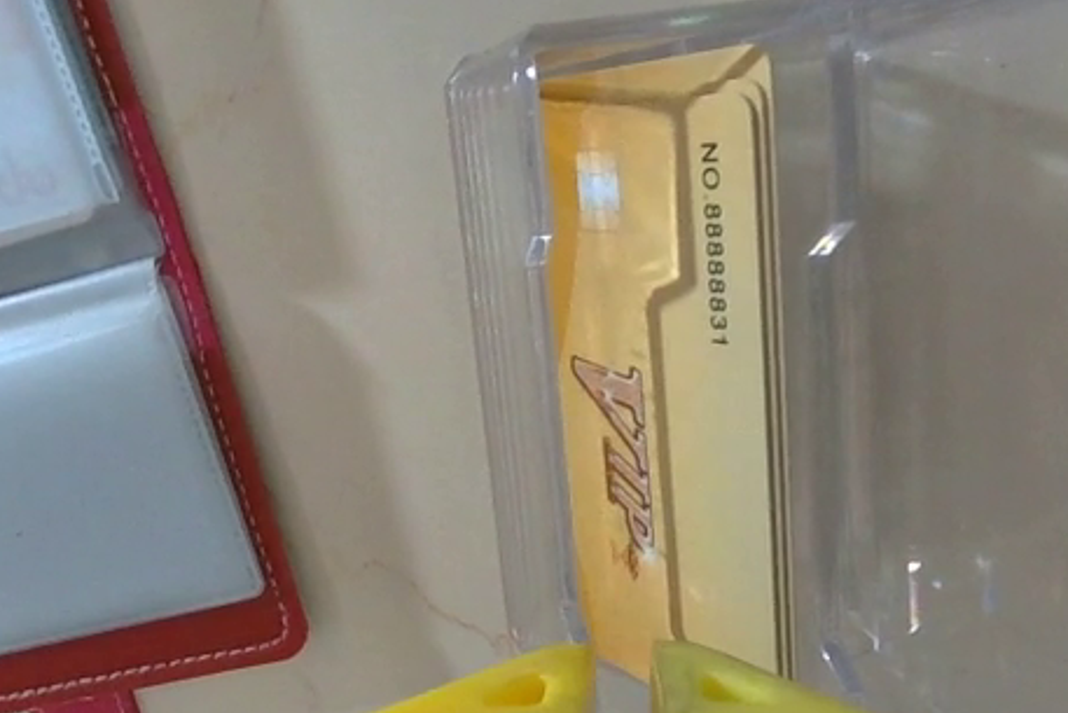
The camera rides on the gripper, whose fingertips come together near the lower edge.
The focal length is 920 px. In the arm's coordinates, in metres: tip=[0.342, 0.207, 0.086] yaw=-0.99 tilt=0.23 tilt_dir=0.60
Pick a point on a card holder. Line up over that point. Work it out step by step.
Card holder: at (71, 529)
Going straight down, the gripper lands at: (623, 531)
Offset right in the image ≈ -0.098 m
Offset up in the image ≈ -0.012 m
Image right, in the arm's axes = (cos(yaw), sin(yaw)) = (cos(-0.99), sin(-0.99)) = (0.549, -0.836)
Image up, in the arm's axes = (-sin(yaw), cos(yaw)) = (0.836, 0.549)
Move = offset right × image right + offset up × image up = -0.098 × (0.549, -0.836) + (-0.012) × (0.836, 0.549) = (-0.064, 0.075) m
New position = tip + move = (0.342, 0.207) + (-0.064, 0.075) = (0.278, 0.282) m
Length of the move = √((-0.064)² + 0.075²) = 0.099 m
Lined up to begin with (within 0.02 m)? 0.099 ≥ 0.02, so no
